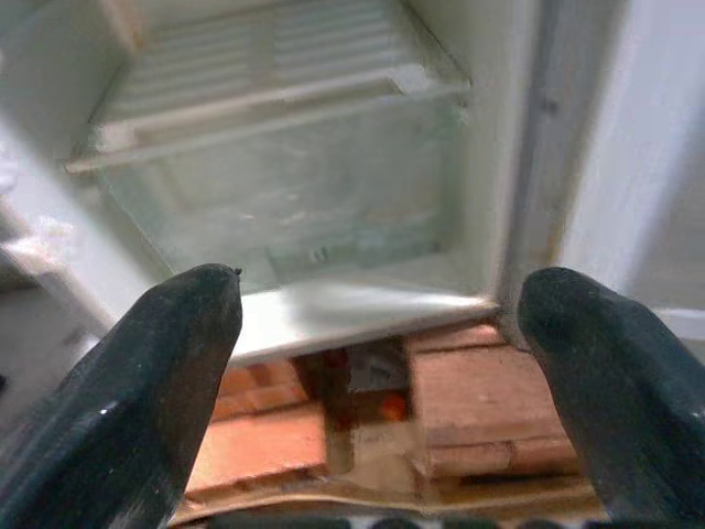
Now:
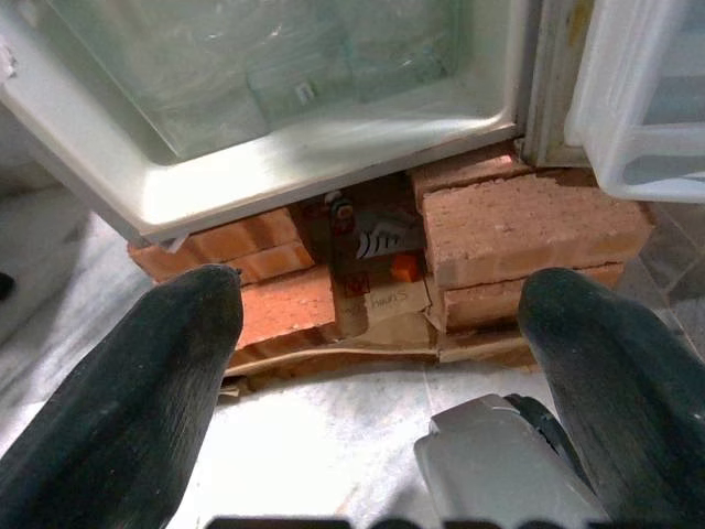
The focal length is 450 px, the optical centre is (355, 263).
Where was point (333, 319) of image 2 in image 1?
[322, 459]
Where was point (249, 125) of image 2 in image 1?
[263, 279]
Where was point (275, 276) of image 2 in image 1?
[271, 408]
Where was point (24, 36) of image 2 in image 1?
[85, 217]
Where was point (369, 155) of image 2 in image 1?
[369, 321]
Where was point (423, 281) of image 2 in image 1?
[409, 423]
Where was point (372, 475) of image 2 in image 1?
out of view
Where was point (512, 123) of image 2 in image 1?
[495, 303]
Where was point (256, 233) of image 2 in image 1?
[258, 373]
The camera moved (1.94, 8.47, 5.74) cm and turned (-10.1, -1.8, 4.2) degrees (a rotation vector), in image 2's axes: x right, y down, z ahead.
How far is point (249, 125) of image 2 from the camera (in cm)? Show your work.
In image 1: (263, 279)
Lens distortion: small
Corrected for the turn = (263, 279) rotated by (10.1, 1.8, -4.2) degrees = (275, 206)
Shift in y = 206 - 125 = 81 px
Pixels from centre = 206 - 263 = -57 px
Depth = (focal length × move down - pixels from centre × move ahead) / shift = (450 × 8.47 - (-57) × 5.74) / 81 = (3811.5 - (-327.18)) / 81 = 4138.68 / 81 = 51.1 cm
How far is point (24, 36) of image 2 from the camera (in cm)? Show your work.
In image 1: (85, 217)
Lens distortion: small
Corrected for the turn = (85, 217) rotated by (10.1, 1.8, -4.2) degrees = (91, 156)
Shift in y = 156 - 36 = 120 px
Pixels from centre = 156 - 263 = -107 px
Depth = (focal length × move down - pixels from centre × move ahead) / shift = (450 × 8.47 - (-107) × 5.74) / 120 = (3811.5 - (-614.18)) / 120 = 4425.68 / 120 = 36.9 cm
